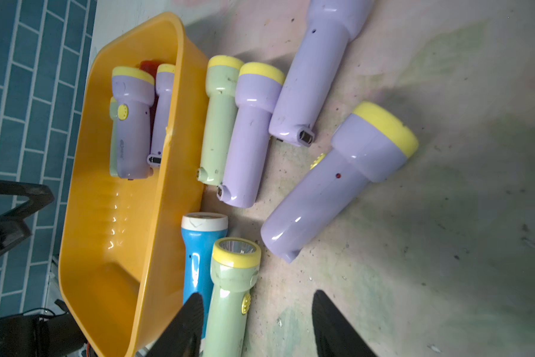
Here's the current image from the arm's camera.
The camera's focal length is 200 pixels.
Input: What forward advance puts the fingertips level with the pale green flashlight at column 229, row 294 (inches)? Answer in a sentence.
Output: Projected onto the approach axis, the distance from the fingertips to the pale green flashlight at column 229, row 294 comes to 2.2 inches.
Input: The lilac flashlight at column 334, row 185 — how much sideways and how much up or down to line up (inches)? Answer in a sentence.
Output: Before approaching the lilac flashlight at column 334, row 185, the arm must first move 2.2 inches to the right and 1.0 inches up.
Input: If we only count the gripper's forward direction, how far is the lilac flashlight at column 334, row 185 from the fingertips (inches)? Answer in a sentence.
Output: The forward distance from the fingertips along the approach axis to the lilac flashlight at column 334, row 185 is 2.4 inches.
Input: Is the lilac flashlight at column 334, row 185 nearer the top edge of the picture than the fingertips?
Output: Yes.
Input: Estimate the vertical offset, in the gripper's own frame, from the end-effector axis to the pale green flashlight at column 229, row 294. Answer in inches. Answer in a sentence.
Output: The up/down move of the end effector in its own frame that lines it up with the pale green flashlight at column 229, row 294 is 2.8 inches down.
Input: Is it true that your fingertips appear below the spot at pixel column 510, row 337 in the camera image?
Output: No.
